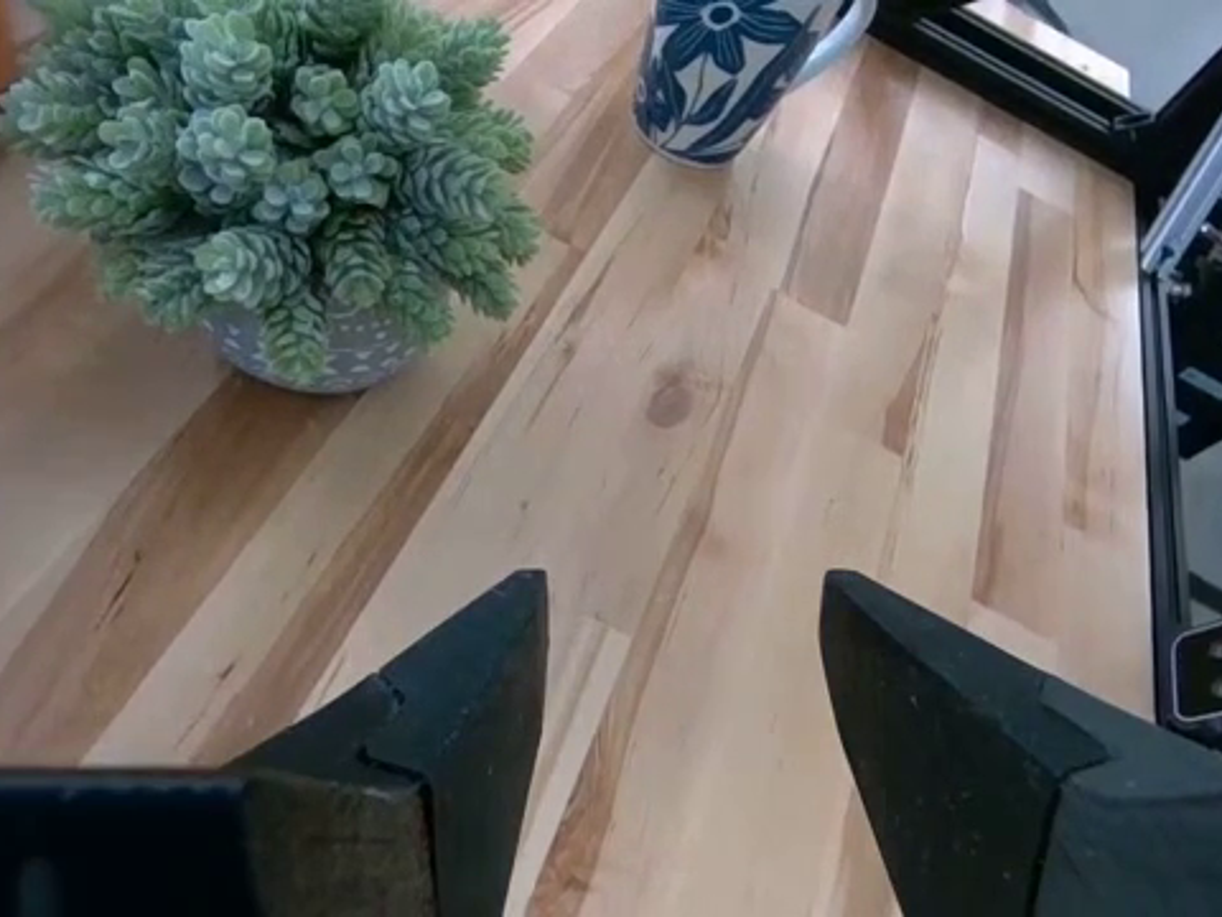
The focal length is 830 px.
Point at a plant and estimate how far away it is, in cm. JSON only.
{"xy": [250, 215], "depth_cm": 21.7}
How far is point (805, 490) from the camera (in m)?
0.360
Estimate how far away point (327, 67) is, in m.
0.223
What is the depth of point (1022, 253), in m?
0.518
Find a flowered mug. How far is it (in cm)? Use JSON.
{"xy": [731, 49], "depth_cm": 38.8}
